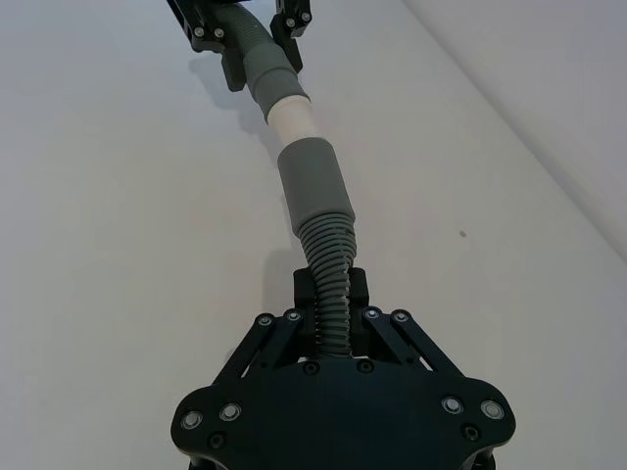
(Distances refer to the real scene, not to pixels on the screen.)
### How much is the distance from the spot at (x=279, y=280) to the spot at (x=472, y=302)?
13.9 cm

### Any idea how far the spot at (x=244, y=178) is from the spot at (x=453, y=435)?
23.5 cm

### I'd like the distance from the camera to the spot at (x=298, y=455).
9.0 cm

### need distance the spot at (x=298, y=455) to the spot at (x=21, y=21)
41.7 cm

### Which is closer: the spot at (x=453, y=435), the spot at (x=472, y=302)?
The spot at (x=453, y=435)

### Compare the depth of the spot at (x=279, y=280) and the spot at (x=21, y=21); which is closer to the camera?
The spot at (x=279, y=280)

